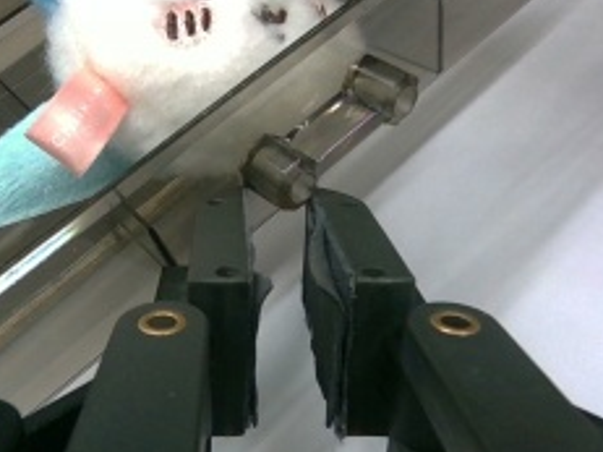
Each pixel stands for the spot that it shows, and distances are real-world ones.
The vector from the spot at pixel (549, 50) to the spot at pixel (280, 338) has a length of 12 centimetres.
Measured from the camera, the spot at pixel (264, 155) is 10 centimetres away.
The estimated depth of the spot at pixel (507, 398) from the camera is 6 centimetres.
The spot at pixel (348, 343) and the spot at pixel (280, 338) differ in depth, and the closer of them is the spot at pixel (348, 343).
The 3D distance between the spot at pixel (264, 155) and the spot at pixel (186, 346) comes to 5 centimetres.
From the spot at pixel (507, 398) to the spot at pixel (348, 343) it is 2 centimetres.
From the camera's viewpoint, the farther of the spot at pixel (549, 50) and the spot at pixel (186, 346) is the spot at pixel (549, 50).
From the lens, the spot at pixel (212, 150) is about 9 centimetres away.
